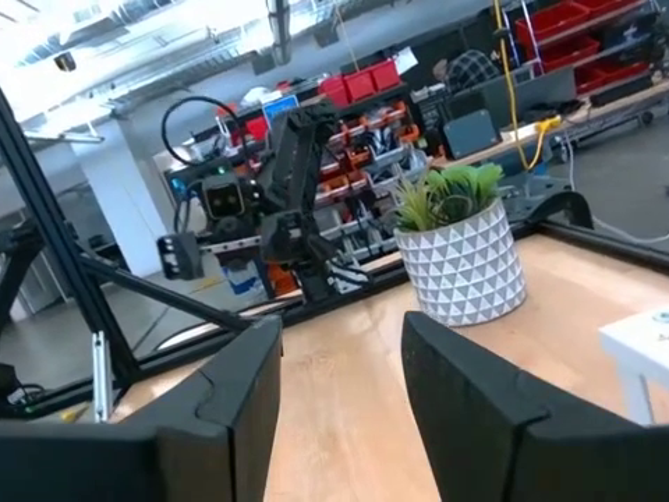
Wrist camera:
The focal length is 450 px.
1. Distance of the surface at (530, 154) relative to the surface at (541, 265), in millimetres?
1634
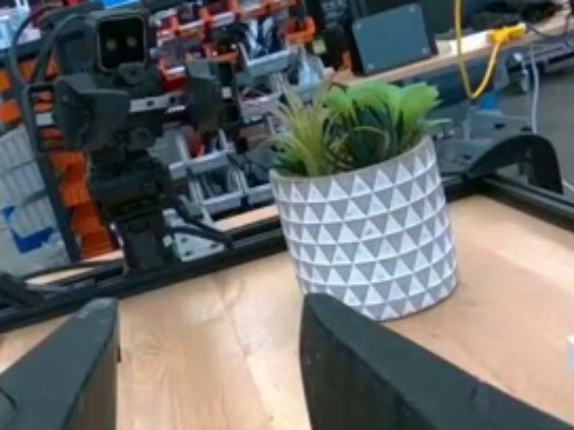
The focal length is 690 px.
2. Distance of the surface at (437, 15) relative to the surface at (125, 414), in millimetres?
2036
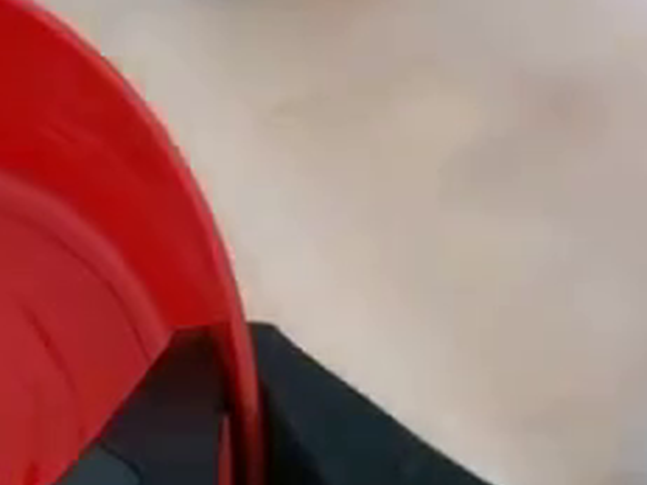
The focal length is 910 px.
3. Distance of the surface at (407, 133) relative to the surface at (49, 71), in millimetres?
315
